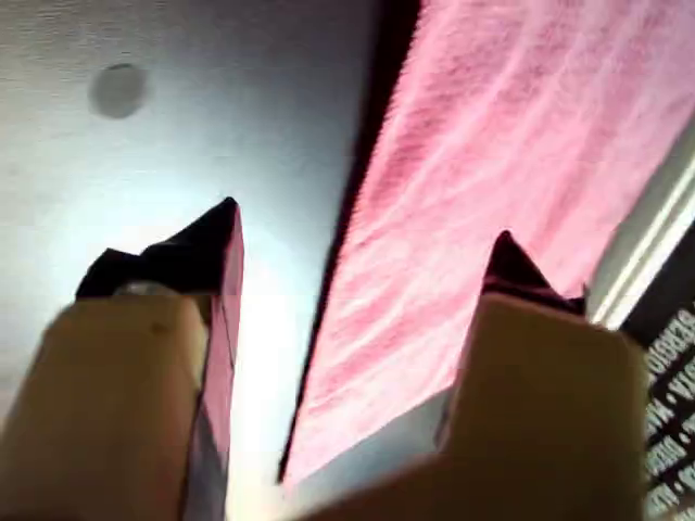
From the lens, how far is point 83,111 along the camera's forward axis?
11.8cm

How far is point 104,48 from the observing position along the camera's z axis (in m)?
0.111

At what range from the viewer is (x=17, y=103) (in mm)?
108

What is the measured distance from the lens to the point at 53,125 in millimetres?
116

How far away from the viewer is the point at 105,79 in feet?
0.380

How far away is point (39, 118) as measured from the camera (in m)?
0.113

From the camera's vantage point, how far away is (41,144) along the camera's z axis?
117mm

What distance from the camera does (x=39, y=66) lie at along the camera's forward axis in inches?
4.19

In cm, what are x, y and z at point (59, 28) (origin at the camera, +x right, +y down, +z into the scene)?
(-4.9, -4.4, 10.4)

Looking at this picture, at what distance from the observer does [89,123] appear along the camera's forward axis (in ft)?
0.395

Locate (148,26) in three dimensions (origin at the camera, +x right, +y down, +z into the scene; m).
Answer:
(-0.036, -0.049, 0.114)
